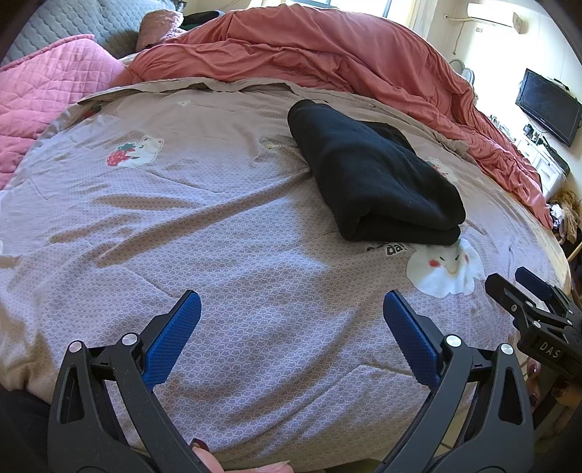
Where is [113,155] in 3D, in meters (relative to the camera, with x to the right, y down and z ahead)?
(-0.264, -0.115, 0.242)

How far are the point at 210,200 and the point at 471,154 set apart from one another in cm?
85.7

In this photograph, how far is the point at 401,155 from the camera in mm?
231

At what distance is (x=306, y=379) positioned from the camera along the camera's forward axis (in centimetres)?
11.3

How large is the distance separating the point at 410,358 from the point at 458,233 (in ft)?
0.765

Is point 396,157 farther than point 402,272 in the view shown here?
Yes

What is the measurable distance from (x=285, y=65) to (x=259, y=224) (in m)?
0.598

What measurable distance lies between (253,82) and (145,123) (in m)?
0.315

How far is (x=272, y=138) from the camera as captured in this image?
1.067 feet

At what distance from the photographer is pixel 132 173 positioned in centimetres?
22.1

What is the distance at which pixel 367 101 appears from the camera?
555 millimetres

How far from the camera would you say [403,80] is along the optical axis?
0.586 m

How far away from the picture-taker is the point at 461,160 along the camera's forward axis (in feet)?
1.763

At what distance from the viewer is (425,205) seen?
20.7cm

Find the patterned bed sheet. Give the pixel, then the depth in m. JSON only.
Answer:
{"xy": [218, 226], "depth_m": 0.182}

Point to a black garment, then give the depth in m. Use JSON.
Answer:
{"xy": [367, 174], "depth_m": 0.186}

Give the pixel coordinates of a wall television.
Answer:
(549, 106)

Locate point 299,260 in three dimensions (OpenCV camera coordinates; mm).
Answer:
(7, 21, 168)

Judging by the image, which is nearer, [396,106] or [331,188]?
[331,188]

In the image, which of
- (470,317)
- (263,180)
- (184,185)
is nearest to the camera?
(470,317)
